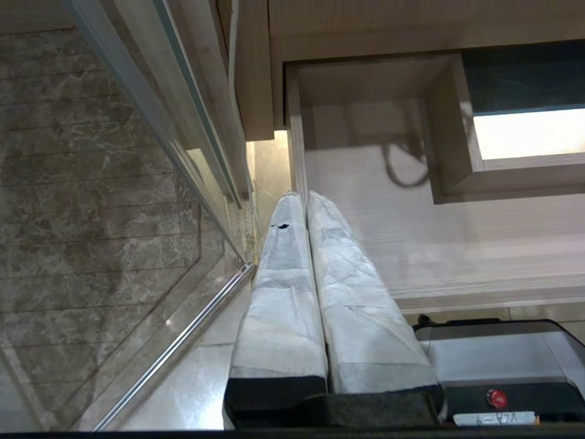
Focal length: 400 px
Give me the depth of pixel (420, 268). No need to be exact. -> about 66 cm
Give me the depth of pixel (409, 235). No need to be exact. -> about 67 cm
Straight-line distance, pixel (409, 235) to pixel (528, 400)? No need to be exact. -> about 30 cm
